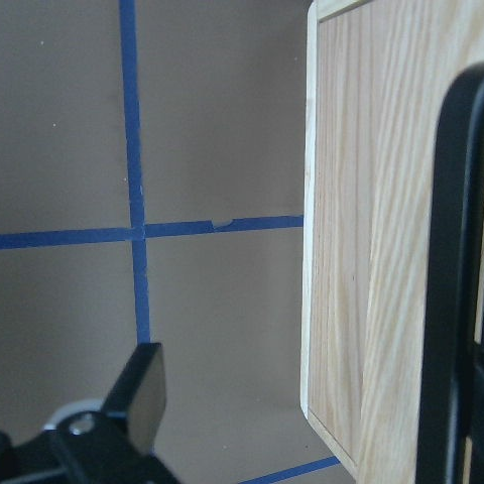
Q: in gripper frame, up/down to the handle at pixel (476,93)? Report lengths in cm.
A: Up: 8.2 centimeters
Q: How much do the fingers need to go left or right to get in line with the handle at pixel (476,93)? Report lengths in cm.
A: Right: 4.1 centimeters
